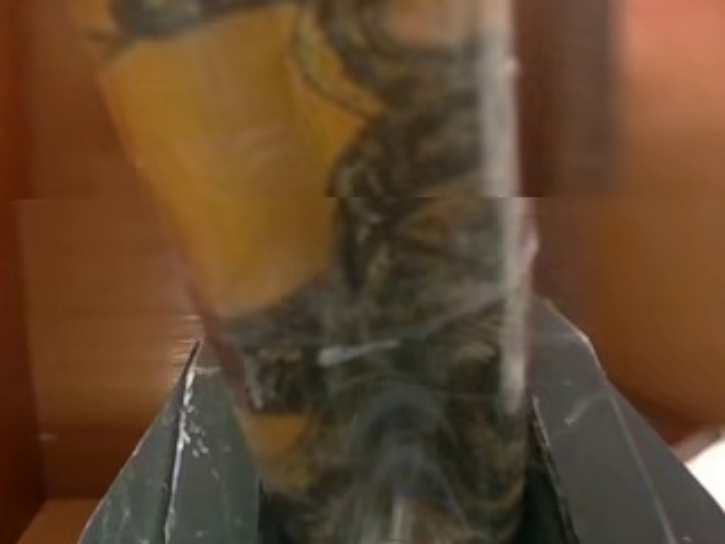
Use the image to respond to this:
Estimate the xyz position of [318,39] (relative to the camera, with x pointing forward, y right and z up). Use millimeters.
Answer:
(59, -3, 15)

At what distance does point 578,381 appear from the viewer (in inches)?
3.02

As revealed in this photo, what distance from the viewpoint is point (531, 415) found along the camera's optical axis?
0.072 m

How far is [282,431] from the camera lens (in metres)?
0.063

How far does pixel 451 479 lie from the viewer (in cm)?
6.5

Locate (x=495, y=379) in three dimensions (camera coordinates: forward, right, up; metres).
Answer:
(0.064, 0.009, -0.008)

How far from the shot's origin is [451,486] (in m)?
0.065

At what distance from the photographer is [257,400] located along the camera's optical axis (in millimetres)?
62

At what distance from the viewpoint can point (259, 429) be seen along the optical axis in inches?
2.50

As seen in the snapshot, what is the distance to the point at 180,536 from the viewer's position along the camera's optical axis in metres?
0.064

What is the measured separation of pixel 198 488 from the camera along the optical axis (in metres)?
0.067

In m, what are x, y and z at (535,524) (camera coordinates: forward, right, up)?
(0.068, 0.013, -0.019)
